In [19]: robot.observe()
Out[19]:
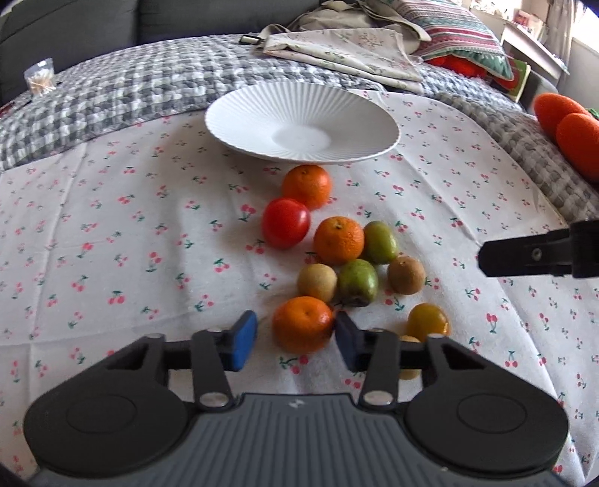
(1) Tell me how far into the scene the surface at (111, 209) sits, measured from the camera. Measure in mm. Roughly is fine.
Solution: 228 mm
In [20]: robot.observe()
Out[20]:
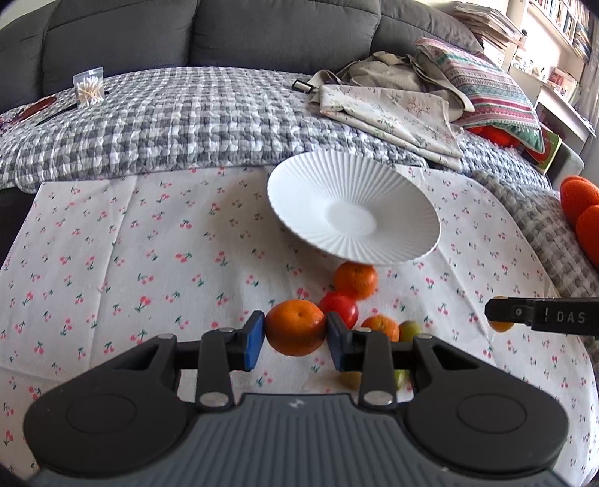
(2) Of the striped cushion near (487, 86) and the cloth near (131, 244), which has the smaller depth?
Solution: the cloth
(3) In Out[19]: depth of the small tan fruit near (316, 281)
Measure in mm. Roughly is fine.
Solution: 173 mm
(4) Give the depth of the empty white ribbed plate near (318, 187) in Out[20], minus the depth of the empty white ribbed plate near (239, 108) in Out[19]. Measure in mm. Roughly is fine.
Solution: 60 mm
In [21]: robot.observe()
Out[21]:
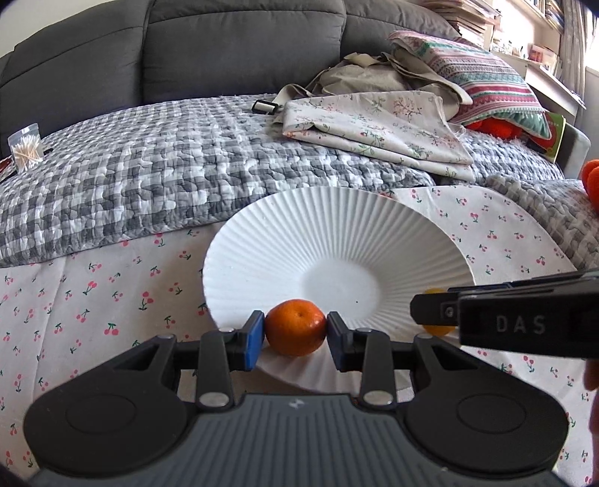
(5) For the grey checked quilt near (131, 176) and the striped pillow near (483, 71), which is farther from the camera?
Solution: the striped pillow
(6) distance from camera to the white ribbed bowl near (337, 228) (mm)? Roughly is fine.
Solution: 270 mm
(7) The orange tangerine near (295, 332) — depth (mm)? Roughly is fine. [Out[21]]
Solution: 136 mm
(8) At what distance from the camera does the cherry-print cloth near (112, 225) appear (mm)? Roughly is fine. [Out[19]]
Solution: 216 mm
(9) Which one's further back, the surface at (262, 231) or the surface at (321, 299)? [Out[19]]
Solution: the surface at (262, 231)
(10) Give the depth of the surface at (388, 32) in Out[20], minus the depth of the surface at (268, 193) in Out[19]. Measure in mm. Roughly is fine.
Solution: 451 mm
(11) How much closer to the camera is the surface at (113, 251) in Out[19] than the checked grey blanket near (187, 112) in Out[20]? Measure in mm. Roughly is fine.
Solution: 179 mm
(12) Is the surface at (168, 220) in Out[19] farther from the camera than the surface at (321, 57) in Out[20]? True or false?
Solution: false
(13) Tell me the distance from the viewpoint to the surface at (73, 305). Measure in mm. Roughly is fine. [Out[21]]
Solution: 205 mm
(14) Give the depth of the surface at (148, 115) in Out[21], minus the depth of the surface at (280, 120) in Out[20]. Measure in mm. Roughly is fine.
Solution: 84 mm
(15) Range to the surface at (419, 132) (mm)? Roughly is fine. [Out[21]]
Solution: 420 mm
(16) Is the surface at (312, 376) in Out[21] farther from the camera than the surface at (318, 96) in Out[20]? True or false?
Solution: false
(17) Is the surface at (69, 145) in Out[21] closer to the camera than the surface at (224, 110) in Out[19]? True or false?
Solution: false
